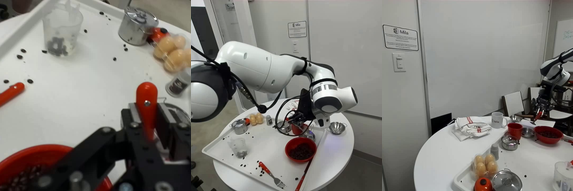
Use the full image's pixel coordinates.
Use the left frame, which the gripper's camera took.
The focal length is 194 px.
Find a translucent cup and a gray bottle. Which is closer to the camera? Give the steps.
Translucent cup: at (62, 26), depth ≈ 36.7 cm
Gray bottle: at (180, 82), depth ≈ 43.3 cm
Compare the depths: 36.7 < 43.3
Closer: translucent cup
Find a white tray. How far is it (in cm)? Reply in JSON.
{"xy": [89, 69], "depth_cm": 42.8}
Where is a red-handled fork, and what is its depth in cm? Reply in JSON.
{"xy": [0, 101], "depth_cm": 30.9}
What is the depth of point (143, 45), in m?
0.550
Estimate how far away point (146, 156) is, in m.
0.092
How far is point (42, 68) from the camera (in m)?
0.391
